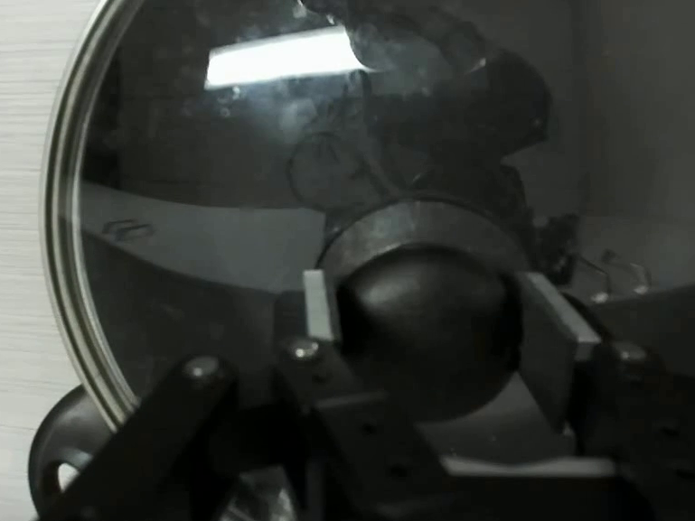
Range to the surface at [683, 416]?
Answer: About 4.1 inches
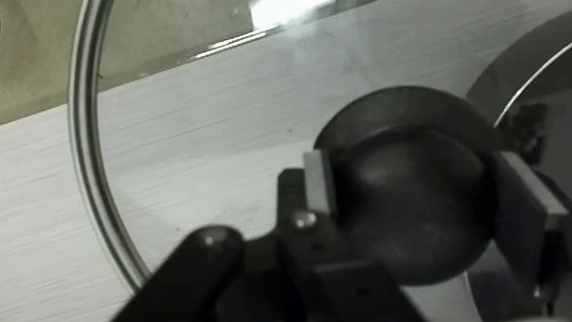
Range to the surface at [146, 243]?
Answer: About 17.6 inches
